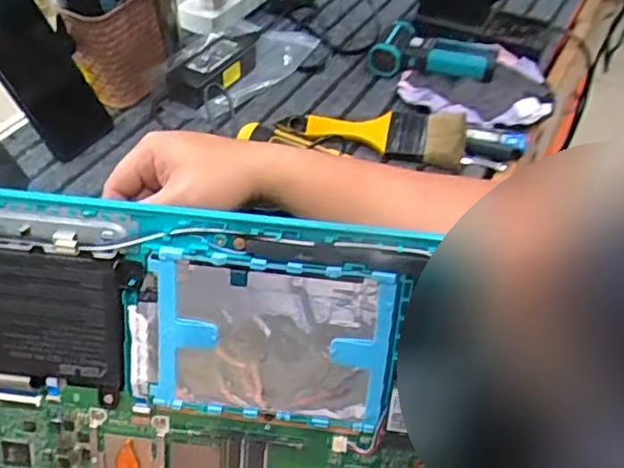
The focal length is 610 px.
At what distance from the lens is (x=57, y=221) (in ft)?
0.83

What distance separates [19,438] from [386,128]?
0.44m

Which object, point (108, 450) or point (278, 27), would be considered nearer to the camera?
point (108, 450)

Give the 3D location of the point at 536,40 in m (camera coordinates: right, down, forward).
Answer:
(0.290, -0.249, 0.790)

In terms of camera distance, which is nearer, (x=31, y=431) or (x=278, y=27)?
(x=31, y=431)

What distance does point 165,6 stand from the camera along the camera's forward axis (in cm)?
70.1

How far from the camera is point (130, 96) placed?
2.164 ft

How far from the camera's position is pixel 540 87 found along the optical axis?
28.03 inches

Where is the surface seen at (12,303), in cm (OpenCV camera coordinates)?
(-12.8, 3.0, 26.2)

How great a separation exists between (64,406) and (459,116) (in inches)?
18.49

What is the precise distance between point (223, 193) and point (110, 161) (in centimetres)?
18.4

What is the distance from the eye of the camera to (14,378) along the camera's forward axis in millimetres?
277

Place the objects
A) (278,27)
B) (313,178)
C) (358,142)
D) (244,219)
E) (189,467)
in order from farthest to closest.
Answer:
(278,27), (358,142), (313,178), (189,467), (244,219)

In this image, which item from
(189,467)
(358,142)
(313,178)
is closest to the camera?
(189,467)

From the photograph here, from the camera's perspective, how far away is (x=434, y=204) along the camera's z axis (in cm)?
48.4

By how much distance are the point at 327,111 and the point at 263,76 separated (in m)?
0.09

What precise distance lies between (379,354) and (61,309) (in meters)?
0.14

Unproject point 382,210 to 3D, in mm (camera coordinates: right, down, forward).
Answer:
(55, -19, 484)

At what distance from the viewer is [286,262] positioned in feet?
0.81

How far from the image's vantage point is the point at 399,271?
24.6 cm

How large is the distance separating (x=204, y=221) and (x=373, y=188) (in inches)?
9.90

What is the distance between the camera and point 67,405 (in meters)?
0.28

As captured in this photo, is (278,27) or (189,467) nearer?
(189,467)
